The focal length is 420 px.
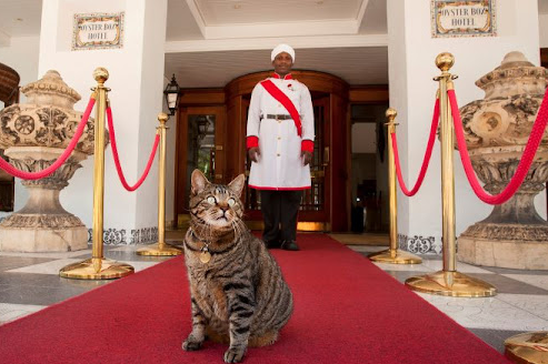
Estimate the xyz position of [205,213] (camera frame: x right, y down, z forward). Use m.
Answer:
(-0.20, 0.09, 1.17)

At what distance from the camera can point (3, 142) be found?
322cm

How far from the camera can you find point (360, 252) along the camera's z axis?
4.19 metres

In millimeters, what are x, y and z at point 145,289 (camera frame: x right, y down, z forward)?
(-654, 541, 2058)

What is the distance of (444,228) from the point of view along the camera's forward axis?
2.33 meters

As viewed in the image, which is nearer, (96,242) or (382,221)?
(96,242)

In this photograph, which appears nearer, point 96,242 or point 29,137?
point 96,242

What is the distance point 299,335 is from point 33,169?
9.49 feet

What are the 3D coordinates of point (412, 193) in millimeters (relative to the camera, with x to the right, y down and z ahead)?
(949, 78, 3041)

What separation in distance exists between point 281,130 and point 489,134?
172 centimetres

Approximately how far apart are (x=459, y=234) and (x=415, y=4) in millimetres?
2142

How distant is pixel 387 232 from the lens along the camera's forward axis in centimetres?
809

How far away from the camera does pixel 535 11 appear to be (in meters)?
4.05

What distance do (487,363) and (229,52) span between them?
21.7ft

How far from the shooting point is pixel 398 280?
2580 mm

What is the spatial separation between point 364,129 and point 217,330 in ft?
38.9

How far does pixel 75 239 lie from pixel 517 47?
4310 millimetres

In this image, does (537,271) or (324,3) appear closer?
(537,271)

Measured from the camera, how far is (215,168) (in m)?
8.67

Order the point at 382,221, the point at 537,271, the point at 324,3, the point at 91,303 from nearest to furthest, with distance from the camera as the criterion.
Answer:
the point at 91,303 → the point at 537,271 → the point at 324,3 → the point at 382,221

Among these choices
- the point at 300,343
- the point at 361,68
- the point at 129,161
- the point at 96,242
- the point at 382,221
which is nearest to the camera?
the point at 300,343

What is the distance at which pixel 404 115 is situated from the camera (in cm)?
408

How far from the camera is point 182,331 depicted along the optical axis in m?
1.40
